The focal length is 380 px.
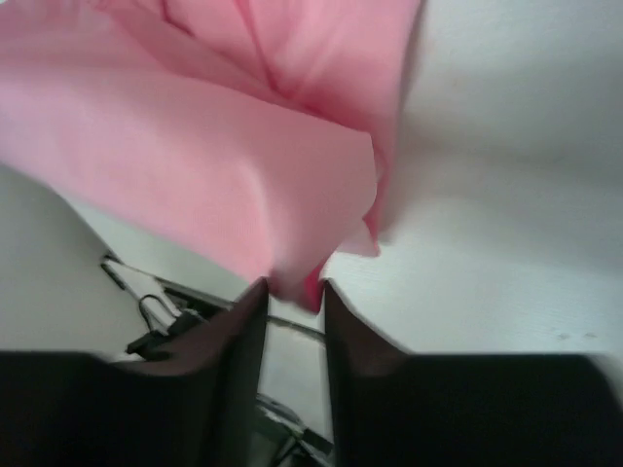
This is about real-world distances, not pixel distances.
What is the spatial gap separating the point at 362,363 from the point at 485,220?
0.173 metres

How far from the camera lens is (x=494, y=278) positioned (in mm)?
243

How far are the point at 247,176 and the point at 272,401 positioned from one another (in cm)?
87.5

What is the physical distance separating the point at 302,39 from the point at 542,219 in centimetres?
15.4

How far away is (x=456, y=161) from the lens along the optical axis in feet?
0.650

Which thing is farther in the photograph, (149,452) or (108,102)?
(108,102)

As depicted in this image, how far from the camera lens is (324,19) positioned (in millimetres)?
180

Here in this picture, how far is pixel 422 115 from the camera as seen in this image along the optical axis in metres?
0.190

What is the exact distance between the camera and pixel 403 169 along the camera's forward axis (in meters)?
0.221

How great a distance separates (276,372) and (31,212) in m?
0.572

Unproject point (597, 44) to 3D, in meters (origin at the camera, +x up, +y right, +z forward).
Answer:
(0.069, 0.101, 0.134)

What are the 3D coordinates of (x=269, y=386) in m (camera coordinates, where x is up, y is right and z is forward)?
(-0.318, -0.092, 0.821)

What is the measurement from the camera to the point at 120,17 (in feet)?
0.728

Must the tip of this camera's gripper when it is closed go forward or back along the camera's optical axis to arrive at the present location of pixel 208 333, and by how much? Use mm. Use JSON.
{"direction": "back", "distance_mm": 60}

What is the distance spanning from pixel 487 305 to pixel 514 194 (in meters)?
0.101

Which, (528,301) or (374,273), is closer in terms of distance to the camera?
(528,301)

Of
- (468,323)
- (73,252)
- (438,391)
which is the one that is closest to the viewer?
(438,391)

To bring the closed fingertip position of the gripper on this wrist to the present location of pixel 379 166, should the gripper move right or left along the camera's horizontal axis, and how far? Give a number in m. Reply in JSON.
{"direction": "right", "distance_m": 0.046}

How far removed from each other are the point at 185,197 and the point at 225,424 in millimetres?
127

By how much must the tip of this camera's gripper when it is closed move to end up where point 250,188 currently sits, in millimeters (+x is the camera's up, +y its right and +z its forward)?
(37, -18, 3)

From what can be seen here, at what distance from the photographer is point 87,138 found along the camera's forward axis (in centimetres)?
19.3

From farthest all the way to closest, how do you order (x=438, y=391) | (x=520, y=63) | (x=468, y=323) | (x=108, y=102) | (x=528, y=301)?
1. (x=468, y=323)
2. (x=528, y=301)
3. (x=108, y=102)
4. (x=520, y=63)
5. (x=438, y=391)

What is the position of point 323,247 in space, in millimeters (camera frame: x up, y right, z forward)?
(-3, 5, 155)

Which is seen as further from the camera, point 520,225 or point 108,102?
point 520,225

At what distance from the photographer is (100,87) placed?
179 millimetres

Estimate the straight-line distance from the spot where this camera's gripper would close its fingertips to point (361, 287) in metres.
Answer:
0.196

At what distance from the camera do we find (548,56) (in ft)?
0.473
